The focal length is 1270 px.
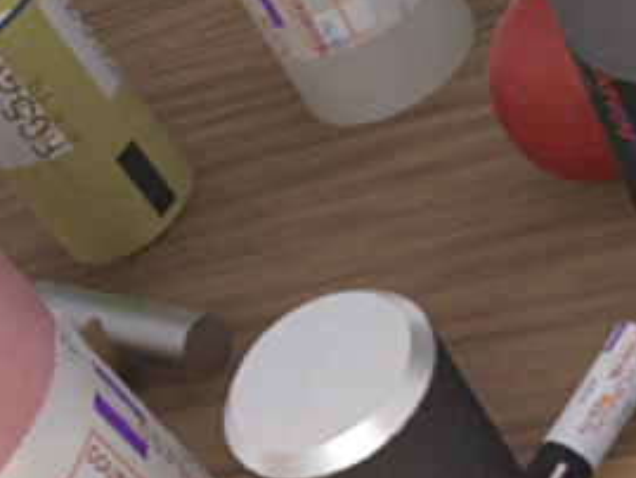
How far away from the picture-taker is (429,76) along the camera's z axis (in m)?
0.576

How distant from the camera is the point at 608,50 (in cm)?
26.6

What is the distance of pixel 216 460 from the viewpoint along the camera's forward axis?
1.579 feet

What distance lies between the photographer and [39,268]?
0.635 m

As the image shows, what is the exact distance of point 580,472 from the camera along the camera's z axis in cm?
38.2

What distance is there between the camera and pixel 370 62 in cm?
56.5

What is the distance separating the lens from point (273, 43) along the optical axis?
582 mm

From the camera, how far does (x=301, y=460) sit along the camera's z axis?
10.57 inches
